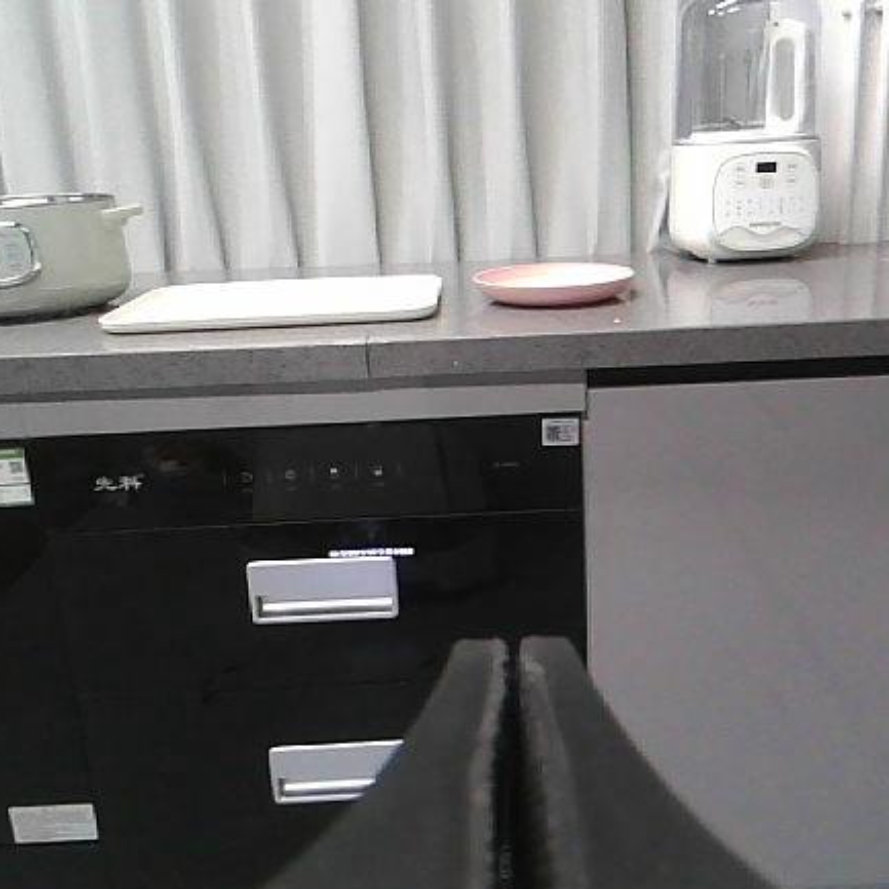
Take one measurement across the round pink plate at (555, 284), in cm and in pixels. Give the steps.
Actual span: about 17.5 cm
Endpoints: (477, 284), (627, 284)
Span in pixels = 627 - 477 = 150 px
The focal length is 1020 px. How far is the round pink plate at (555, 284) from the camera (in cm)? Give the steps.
Depth = focal length * actual span / span in pixels = 1020 * 17.5 / 150 = 119.0 cm
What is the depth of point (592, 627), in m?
1.156
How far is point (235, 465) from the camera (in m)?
1.090
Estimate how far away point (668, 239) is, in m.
1.625
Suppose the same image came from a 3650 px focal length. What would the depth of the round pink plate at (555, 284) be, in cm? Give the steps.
Depth = focal length * actual span / span in pixels = 3650 * 17.5 / 150 = 425.8 cm
